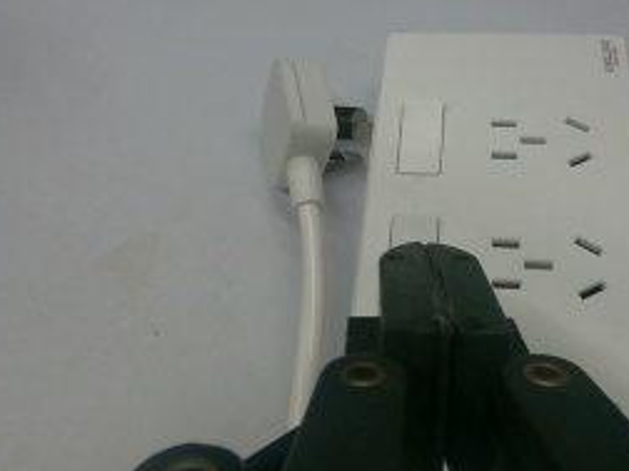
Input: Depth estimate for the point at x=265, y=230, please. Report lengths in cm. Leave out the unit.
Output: 19.7
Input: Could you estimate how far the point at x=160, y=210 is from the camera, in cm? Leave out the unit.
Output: 20.8
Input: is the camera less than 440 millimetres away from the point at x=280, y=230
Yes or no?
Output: Yes.
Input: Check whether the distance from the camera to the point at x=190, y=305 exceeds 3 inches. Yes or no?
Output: Yes.
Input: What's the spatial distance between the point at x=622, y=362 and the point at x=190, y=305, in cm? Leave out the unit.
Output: 13.3
